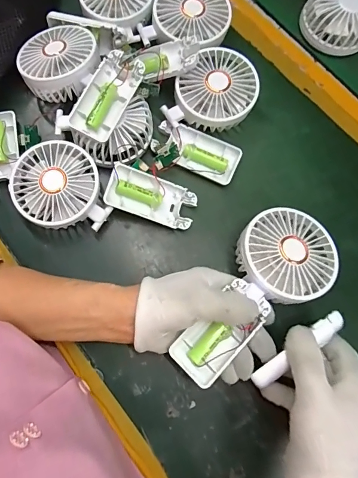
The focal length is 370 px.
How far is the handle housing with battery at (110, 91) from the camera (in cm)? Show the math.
Edge pixels: (132, 54), (84, 136)
Real size: about 9.7 cm
Apparent size = sqrt((132 - 84)^2 + (136 - 54)^2) = 95 px
Distance = focal length * real size / apparent size = 370 * 9.7 / 95 = 37.8 cm
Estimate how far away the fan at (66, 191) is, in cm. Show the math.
Edge pixels: (8, 185), (100, 185)
Real size: about 9.6 cm
Apparent size = 100 - 8 = 92 px
Distance = focal length * real size / apparent size = 370 * 9.6 / 92 = 38.6 cm
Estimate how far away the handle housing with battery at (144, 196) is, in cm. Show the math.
Edge pixels: (105, 190), (192, 221)
Real size: about 9.8 cm
Apparent size = sqrt((192 - 105)^2 + (221 - 190)^2) = 92 px
Distance = focal length * real size / apparent size = 370 * 9.8 / 92 = 39.4 cm
